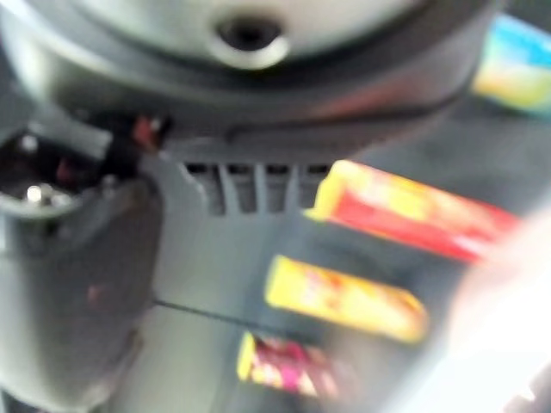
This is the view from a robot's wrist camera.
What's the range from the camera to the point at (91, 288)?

approx. 9 cm

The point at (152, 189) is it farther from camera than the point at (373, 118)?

yes

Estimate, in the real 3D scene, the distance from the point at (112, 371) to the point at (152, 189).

approx. 13 cm

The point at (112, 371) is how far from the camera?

approx. 15 cm

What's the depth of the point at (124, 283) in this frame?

approx. 10 cm

